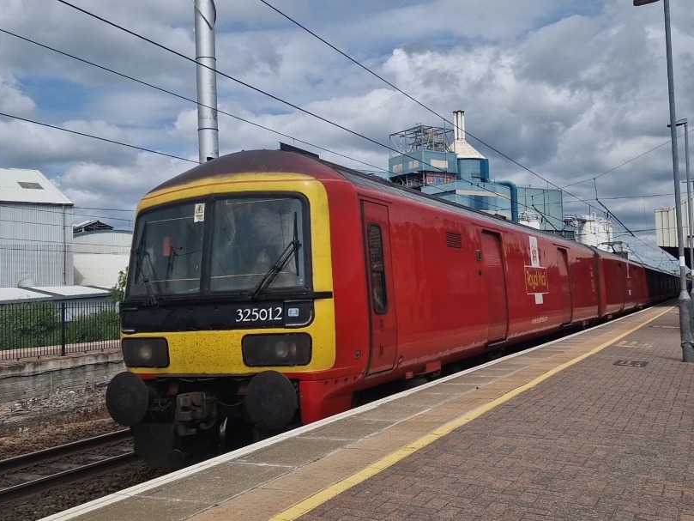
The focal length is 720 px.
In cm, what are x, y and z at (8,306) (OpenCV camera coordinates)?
(-801, 109, 1698)

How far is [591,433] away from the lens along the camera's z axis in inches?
252

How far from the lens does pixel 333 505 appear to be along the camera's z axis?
4.42 metres

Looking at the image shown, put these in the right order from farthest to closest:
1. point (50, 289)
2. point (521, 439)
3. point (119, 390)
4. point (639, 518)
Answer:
1. point (50, 289)
2. point (119, 390)
3. point (521, 439)
4. point (639, 518)

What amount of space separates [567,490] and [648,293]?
39.8 metres

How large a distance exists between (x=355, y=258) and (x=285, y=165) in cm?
122

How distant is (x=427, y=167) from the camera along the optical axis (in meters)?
79.6

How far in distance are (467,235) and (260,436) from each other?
5.15 metres

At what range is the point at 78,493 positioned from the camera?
754cm

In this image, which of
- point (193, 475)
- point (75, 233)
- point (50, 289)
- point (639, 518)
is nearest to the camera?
point (639, 518)

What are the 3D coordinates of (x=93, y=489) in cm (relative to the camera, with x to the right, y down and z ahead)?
(-271, 245, 769)

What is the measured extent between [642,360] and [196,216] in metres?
8.85

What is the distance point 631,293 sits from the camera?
33.0 m

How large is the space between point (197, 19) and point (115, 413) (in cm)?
988

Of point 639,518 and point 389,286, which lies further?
point 389,286

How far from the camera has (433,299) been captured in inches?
363

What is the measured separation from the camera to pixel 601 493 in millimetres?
4660

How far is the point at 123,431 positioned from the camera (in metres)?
10.7

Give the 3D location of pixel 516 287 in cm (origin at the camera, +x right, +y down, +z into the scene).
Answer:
(311, 49, 1335)

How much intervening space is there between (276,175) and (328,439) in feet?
8.87

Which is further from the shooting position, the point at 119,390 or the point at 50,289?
the point at 50,289

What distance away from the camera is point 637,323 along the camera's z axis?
79.7 ft
